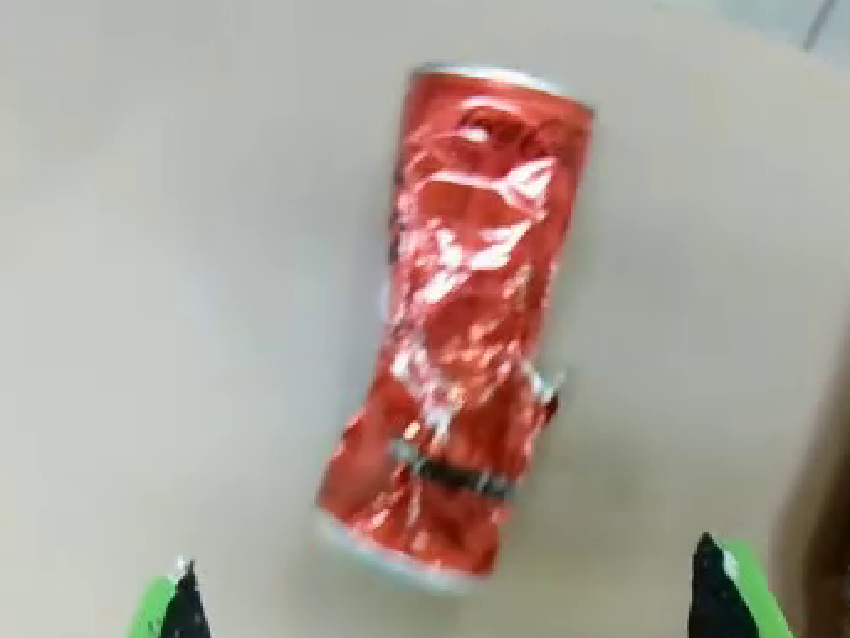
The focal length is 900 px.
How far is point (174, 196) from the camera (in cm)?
26.2
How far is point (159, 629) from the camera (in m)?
0.127
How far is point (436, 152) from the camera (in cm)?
21.4
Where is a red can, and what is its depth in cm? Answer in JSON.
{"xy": [426, 466], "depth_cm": 22.0}
